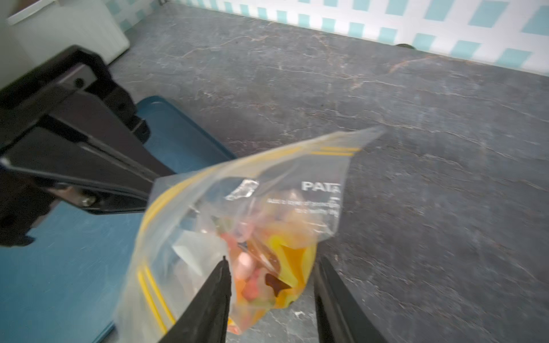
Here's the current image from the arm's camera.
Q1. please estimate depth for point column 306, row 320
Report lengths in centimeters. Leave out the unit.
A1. 17.5

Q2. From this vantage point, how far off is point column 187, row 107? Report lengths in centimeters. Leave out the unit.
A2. 34.9

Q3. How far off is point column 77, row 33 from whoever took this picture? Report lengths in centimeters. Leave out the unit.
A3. 40.0

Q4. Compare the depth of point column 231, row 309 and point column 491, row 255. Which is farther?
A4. point column 491, row 255

